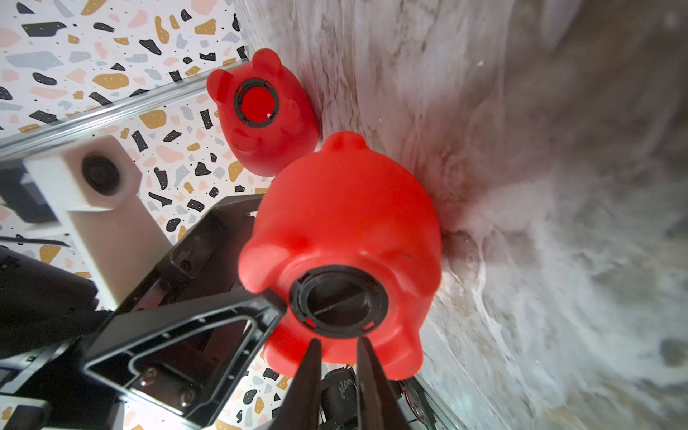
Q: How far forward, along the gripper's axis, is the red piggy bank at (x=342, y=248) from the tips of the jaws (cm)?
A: Approx. 1.0 centimetres.
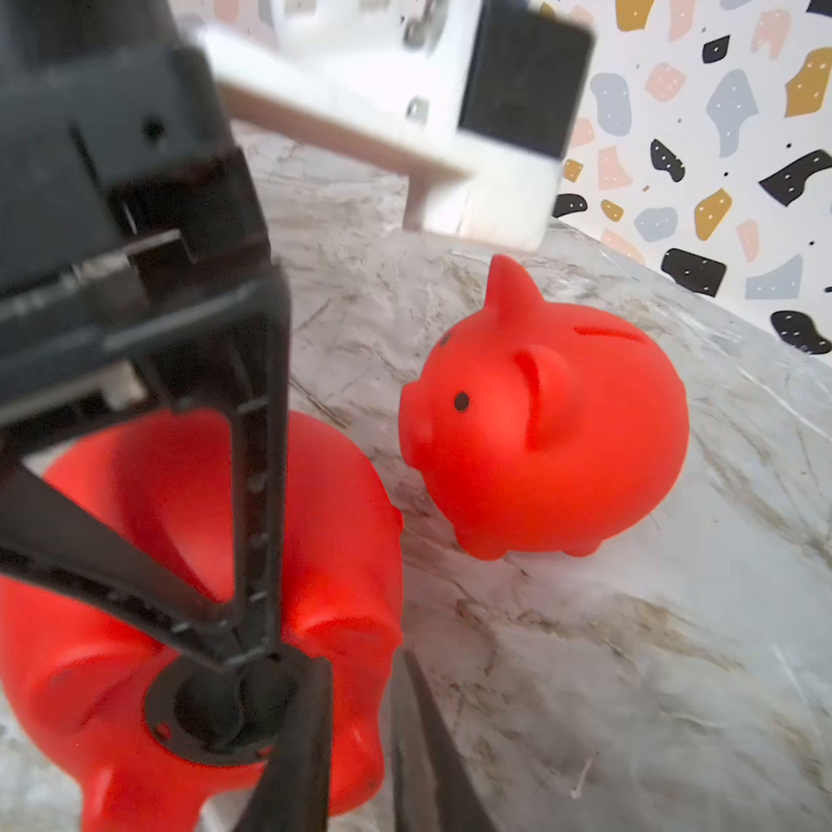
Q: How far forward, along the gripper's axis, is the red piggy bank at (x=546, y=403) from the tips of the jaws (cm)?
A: Approx. 7.4 centimetres.
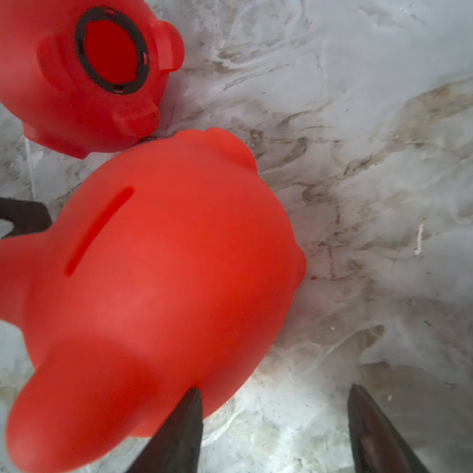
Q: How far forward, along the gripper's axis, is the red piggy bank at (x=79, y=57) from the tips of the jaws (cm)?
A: Approx. 13.0 centimetres.
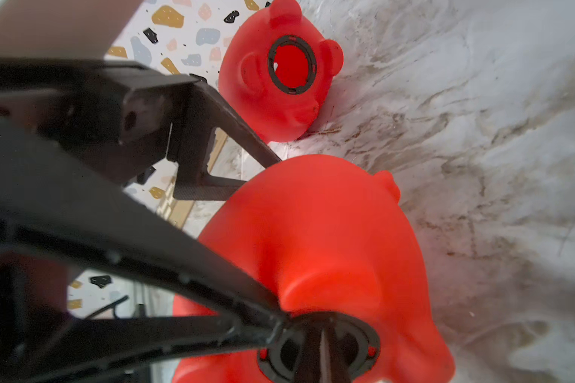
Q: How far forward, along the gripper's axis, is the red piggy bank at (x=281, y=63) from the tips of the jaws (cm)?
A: Approx. 18.3 centimetres.
